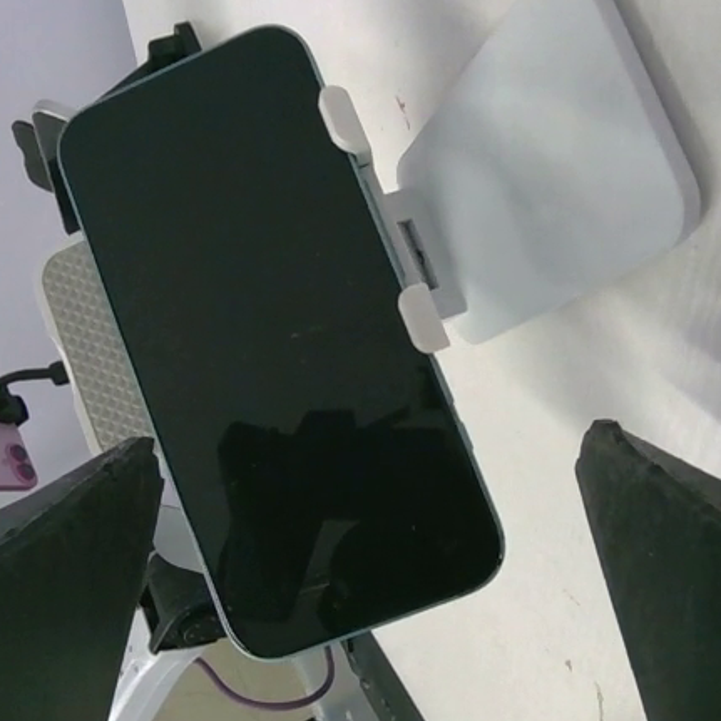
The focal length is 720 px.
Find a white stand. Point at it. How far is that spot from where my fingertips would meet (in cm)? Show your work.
Where the fingertips would meet: pixel (371, 437), depth ≈ 14.9 cm
White stand: pixel (556, 144), depth ≈ 16.9 cm
Forward = object depth - fingertip depth = 16.9 - 14.9 = 2.0 cm
Right of the fingertips ≈ 4.3 cm
Down from the fingertips ≈ -6.6 cm
Distance = sqrt(forward^2 + right^2 + down^2) = sqrt(2.0^2 + 4.3^2 + (-6.6)^2) = 8.1 cm
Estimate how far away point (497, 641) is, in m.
0.316
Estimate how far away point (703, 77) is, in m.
0.136
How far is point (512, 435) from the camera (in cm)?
24.8
